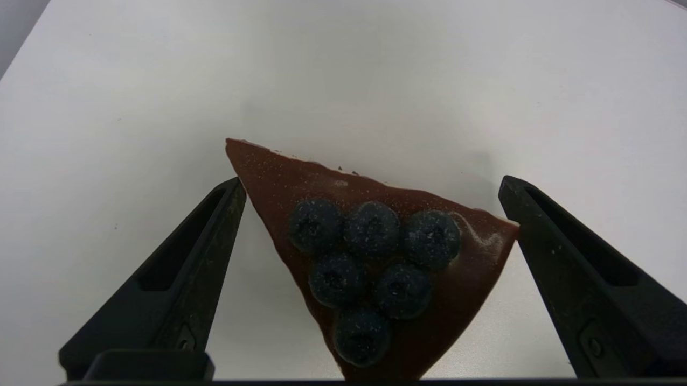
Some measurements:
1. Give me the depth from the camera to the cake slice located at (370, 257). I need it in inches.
3.6 in or so.
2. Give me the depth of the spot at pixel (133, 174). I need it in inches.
6.1 in or so.
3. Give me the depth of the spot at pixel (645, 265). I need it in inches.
5.6 in or so.
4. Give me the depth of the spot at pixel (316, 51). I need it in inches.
6.1 in or so.
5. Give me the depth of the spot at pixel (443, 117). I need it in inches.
5.9 in or so.
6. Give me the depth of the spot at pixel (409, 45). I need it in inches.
6.0 in or so.
